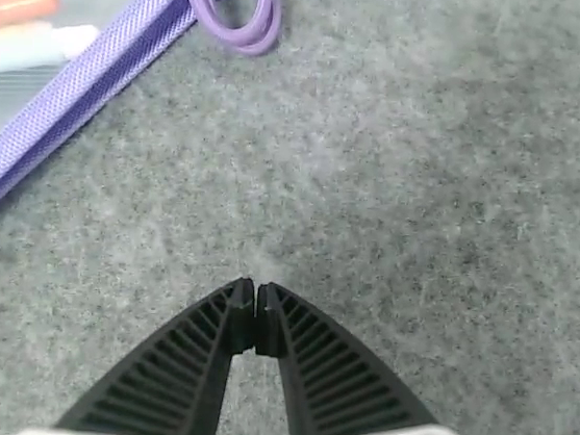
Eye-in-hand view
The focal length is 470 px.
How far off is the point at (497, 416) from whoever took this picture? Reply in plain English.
Seen from the camera, the point at (497, 416) lies at a depth of 15.1 centimeters.

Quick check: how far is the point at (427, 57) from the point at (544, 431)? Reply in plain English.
The point at (427, 57) and the point at (544, 431) are 13.4 centimeters apart.

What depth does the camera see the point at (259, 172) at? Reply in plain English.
In camera coordinates, the point at (259, 172) has a depth of 17.0 centimeters.

